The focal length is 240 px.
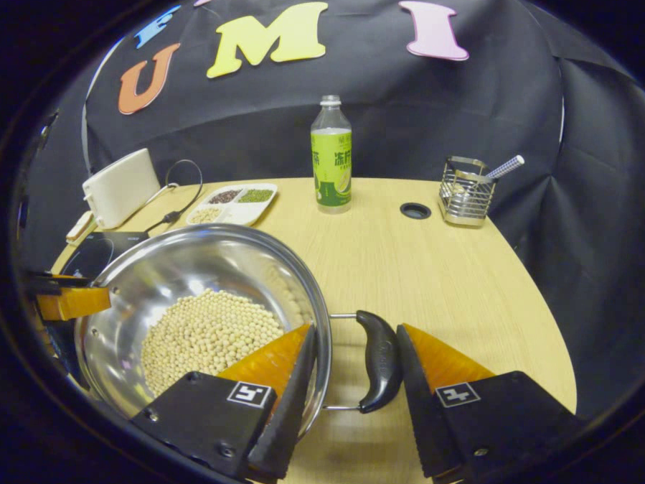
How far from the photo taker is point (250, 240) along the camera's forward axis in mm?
227

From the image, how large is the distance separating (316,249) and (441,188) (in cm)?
26.2

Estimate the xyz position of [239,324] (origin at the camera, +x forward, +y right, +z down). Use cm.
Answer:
(21.6, -8.8, 9.5)

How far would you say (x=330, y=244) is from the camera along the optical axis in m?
0.324

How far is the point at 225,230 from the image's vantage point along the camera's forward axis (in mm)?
235

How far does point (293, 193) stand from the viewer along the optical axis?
47.1 cm

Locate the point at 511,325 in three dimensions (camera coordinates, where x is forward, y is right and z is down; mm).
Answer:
(172, 200, 105)

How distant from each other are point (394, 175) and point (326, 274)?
472 millimetres

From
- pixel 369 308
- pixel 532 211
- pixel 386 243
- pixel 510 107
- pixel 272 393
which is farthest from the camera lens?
pixel 532 211

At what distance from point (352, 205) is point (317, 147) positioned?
5.51 inches

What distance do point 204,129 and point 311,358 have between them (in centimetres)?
75.3

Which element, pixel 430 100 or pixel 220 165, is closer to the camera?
pixel 430 100

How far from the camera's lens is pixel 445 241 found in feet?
1.000

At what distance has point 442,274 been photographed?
0.254 m

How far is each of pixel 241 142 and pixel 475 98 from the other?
2.262 feet

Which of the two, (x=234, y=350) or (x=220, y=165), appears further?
(x=220, y=165)

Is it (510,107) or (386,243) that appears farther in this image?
(510,107)

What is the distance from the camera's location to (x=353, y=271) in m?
0.275

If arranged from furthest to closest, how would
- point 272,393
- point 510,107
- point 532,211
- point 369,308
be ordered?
point 532,211 → point 510,107 → point 369,308 → point 272,393

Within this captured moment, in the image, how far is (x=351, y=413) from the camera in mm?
136

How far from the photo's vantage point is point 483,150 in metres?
0.502

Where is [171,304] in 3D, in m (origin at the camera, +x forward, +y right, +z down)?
(0.238, -0.194, 0.088)

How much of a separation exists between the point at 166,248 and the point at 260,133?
49.5 centimetres
